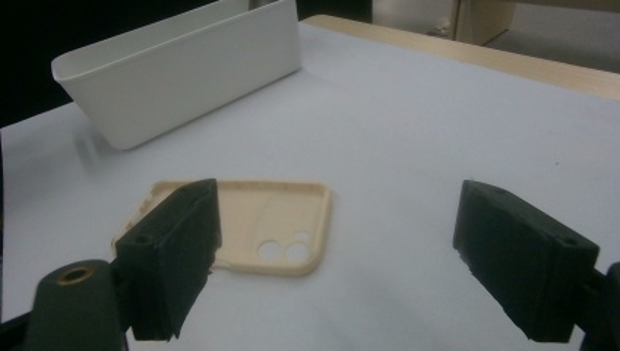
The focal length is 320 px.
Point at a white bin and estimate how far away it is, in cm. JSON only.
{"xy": [151, 76], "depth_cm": 32.9}
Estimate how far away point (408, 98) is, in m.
0.349
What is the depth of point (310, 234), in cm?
23.6
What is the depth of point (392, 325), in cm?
18.2
